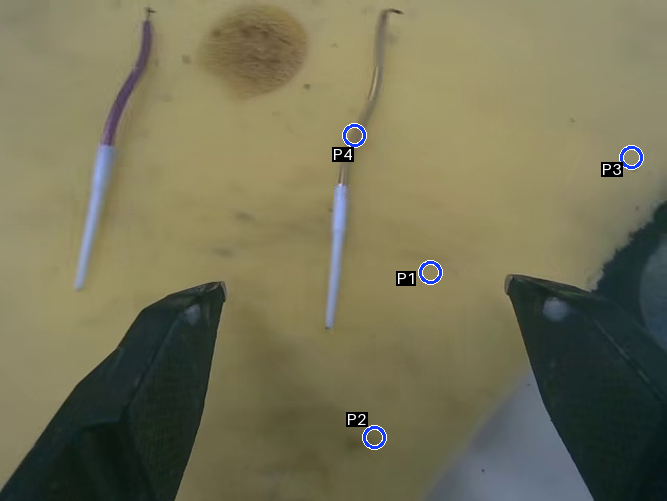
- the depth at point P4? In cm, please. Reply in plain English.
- Point P4 lies at roughly 13.6 centimeters from the camera.
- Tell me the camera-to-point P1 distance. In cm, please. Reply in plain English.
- The camera sees point P1 at a depth of 12.3 centimeters.
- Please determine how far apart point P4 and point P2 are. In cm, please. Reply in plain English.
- A string stretched from point P4 to point P2 would measure 9.3 centimeters.
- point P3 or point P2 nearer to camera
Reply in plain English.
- Between point P3 and point P2, the one closer to the camera is point P2.
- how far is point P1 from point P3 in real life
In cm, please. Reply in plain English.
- The 3D distance between point P3 and point P1 comes to 9.0 centimeters.
